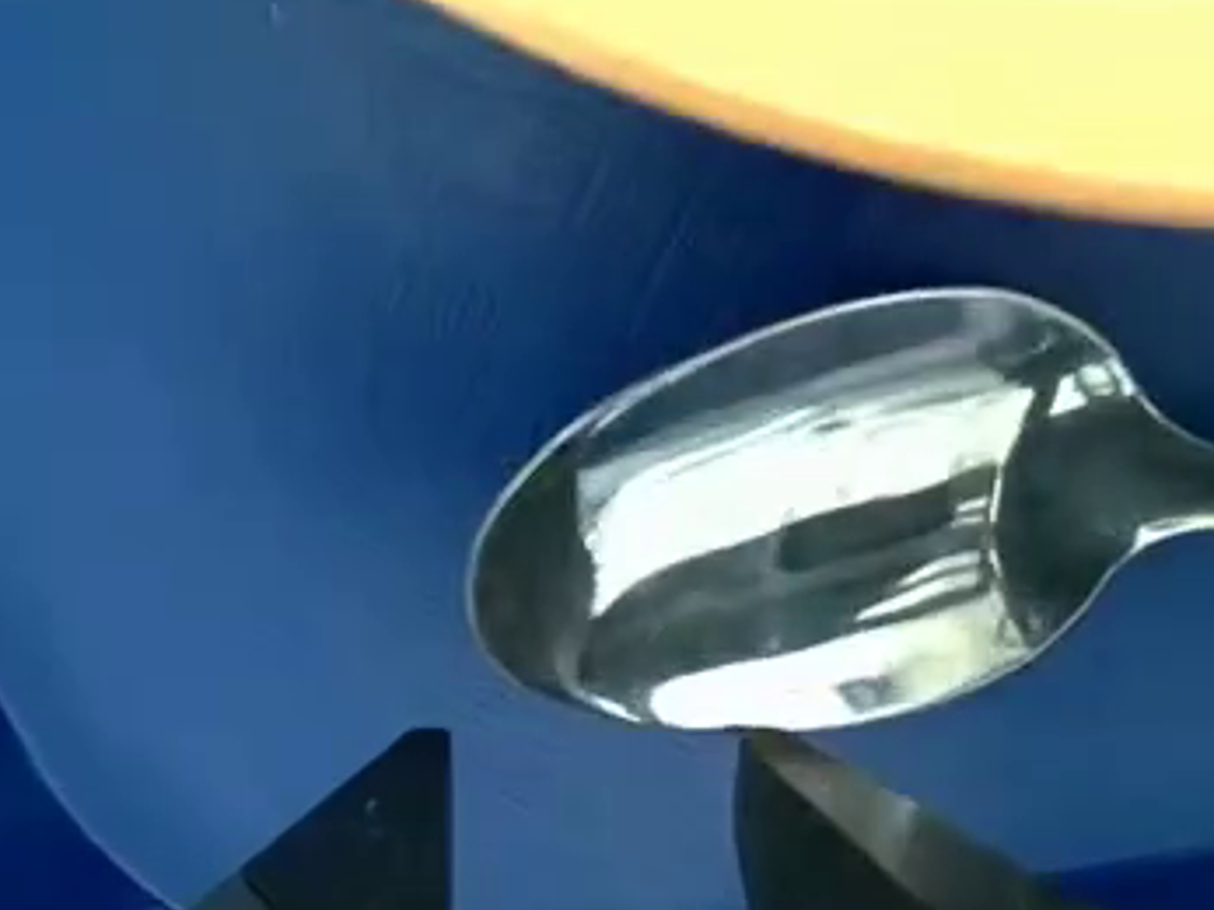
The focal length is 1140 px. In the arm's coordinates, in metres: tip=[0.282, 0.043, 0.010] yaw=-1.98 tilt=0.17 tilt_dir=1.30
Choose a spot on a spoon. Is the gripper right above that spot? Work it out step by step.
Spoon: pixel (823, 526)
Where the gripper would land: (631, 689)
Error right in the picture ≈ 0.019 m
Error up in the picture ≈ 0.020 m
Picture right, in the arm's axes = (cos(yaw), sin(yaw)) = (cos(-1.98), sin(-1.98)) = (-0.398, -0.917)
Picture up, in the arm's axes = (-sin(yaw), cos(yaw)) = (0.917, -0.398)
Move = error right × picture right + error up × picture up = 0.019 × (-0.398, -0.917) + 0.020 × (0.917, -0.398) = (0.011, -0.025) m
Target = tip + move = (0.282, 0.043) + (0.011, -0.025) = (0.293, 0.018) m
Length of the move = √(0.011² + (-0.025)²) = 0.027 m
Lined up (within 0.02 m)? 0.027 ≥ 0.02, so no
